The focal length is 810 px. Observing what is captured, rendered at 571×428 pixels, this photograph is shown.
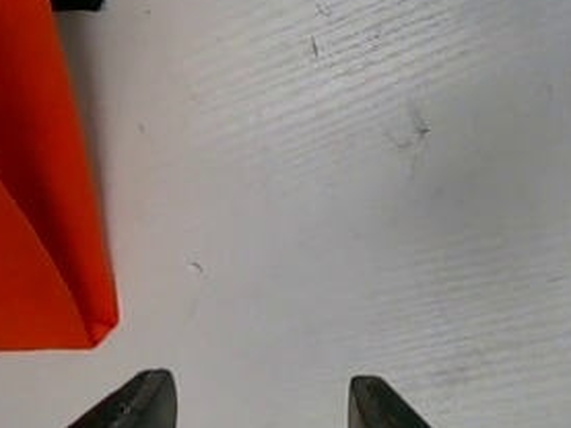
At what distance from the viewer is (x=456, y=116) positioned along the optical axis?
0.26 metres

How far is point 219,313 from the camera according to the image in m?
0.30

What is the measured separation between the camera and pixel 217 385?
1.017ft

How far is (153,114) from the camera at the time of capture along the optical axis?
29.1 cm

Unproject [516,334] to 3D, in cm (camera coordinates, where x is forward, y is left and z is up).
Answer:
(27.5, -8.0, -4.2)

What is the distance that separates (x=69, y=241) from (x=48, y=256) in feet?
0.04

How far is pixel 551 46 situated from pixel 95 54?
0.505 ft

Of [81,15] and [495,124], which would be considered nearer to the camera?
[495,124]

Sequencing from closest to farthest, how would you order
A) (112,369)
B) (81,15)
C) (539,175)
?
(539,175)
(81,15)
(112,369)

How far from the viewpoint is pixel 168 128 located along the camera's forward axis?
0.29 metres

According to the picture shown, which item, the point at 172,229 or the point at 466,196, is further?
the point at 172,229

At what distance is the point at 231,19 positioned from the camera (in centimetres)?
27.7

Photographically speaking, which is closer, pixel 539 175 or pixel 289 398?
pixel 539 175

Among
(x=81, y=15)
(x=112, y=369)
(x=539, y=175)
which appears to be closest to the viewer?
(x=539, y=175)

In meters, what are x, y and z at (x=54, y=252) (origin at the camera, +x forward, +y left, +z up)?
(0.292, 0.083, -0.014)

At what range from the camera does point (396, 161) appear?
0.894ft

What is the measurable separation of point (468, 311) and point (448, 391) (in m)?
0.03

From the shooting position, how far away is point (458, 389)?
0.28 meters

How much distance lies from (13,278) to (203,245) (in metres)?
0.07

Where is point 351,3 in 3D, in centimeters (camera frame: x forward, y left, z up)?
(26.5, -2.1, 6.7)

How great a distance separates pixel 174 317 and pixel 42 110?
9.2 cm

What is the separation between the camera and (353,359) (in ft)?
0.96

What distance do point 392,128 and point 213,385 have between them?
121mm
